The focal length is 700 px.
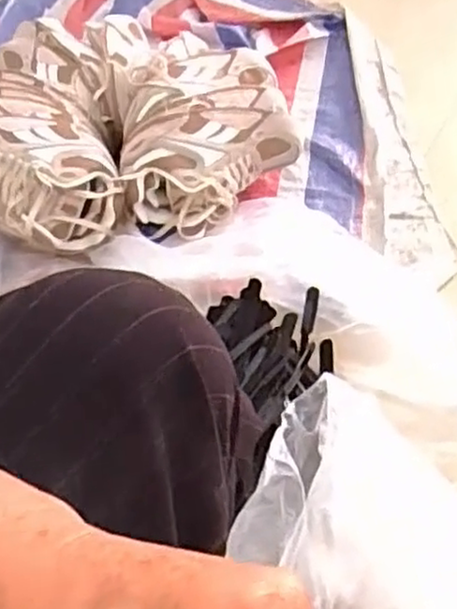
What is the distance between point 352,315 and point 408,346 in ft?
0.24

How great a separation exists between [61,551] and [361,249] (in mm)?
750

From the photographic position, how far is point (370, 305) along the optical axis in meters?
0.83

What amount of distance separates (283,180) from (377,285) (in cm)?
24.2

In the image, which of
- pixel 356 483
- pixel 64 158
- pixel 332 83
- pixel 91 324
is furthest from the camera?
pixel 332 83

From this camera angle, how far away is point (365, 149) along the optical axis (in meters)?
1.04

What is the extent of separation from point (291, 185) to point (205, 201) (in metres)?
0.15

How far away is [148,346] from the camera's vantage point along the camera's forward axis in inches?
11.62

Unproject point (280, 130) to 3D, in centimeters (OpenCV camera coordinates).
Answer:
(6.9, -23.4, 92.1)

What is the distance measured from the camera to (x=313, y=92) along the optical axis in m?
1.14

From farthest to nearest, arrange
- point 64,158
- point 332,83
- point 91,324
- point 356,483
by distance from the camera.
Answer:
1. point 332,83
2. point 64,158
3. point 356,483
4. point 91,324

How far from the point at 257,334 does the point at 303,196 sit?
28.5cm

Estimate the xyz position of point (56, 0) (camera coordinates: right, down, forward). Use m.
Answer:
(-0.364, -0.645, 1.434)

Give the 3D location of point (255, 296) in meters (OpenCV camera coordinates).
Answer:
(0.032, -0.012, 0.833)

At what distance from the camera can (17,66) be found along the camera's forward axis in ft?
3.43

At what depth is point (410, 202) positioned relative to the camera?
966 mm

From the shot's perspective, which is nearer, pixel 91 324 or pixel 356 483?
pixel 91 324

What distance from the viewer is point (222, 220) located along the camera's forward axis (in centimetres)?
92.5

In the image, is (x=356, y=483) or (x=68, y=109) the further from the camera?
(x=68, y=109)

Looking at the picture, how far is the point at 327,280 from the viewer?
0.83 m

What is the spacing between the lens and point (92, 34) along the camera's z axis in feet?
3.61

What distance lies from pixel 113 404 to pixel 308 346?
520 millimetres

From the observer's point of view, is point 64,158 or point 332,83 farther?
point 332,83
